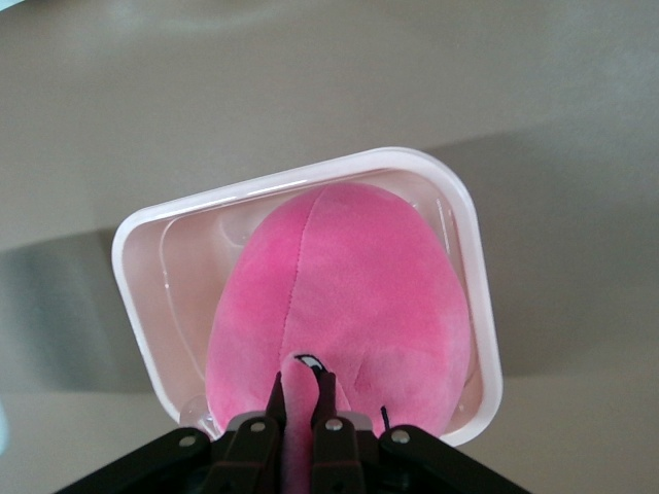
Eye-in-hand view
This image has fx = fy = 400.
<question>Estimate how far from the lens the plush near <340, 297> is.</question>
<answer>About 18.1 cm</answer>
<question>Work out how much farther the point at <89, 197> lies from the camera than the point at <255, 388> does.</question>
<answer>About 39.3 cm</answer>
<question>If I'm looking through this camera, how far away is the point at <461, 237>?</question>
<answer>About 26.2 cm</answer>
